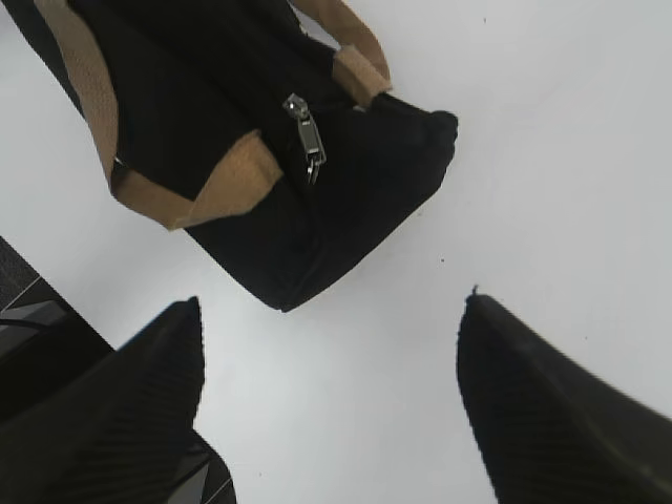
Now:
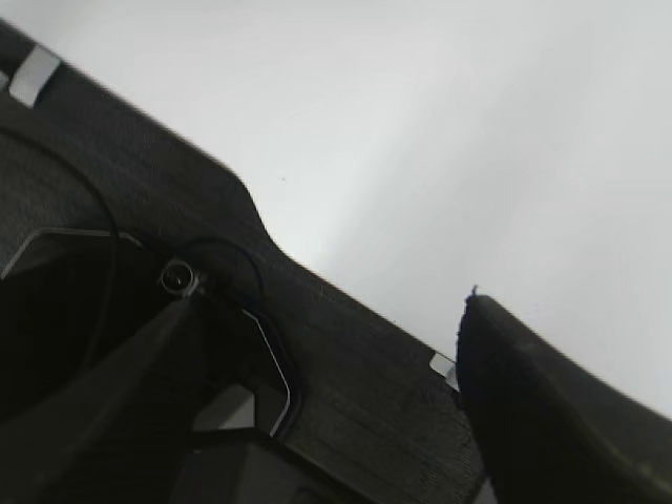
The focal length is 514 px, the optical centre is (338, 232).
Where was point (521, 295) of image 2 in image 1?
out of view
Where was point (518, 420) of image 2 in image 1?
on the gripper
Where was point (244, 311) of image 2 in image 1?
hidden
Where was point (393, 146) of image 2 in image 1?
[344, 473]
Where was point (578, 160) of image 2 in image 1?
out of view
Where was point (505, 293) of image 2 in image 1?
out of view
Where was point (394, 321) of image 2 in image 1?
out of view
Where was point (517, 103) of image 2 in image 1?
[440, 463]
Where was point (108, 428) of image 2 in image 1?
on the gripper
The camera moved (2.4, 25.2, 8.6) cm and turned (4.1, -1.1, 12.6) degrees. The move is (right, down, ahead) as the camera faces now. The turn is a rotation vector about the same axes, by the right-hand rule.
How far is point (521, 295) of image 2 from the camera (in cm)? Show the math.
Match in image 1: out of view, so can't triangulate
Depth ~ 27.8 cm
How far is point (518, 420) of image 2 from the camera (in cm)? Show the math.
Match in image 1: it moves with the camera, so can't triangulate
Depth ~ 9.0 cm
